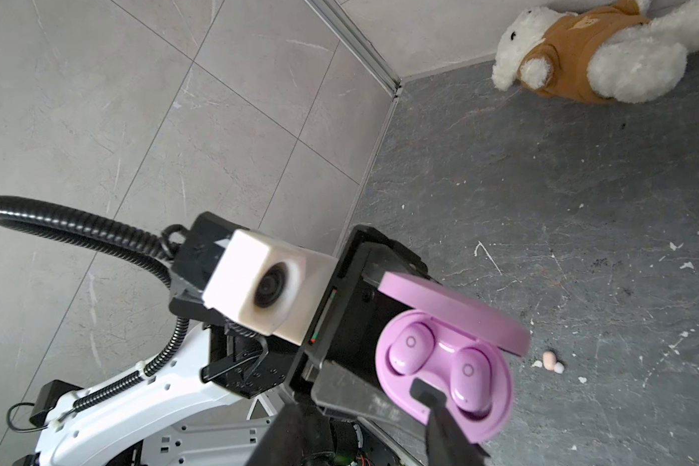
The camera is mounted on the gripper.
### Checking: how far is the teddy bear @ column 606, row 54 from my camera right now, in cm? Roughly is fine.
That's 42 centimetres.

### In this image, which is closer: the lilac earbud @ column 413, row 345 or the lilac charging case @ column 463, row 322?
The lilac charging case.

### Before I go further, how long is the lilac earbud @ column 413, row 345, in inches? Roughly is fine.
Best guess, 1 inch.

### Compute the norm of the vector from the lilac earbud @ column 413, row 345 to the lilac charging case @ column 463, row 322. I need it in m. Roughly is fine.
Somewhere around 0.03 metres.

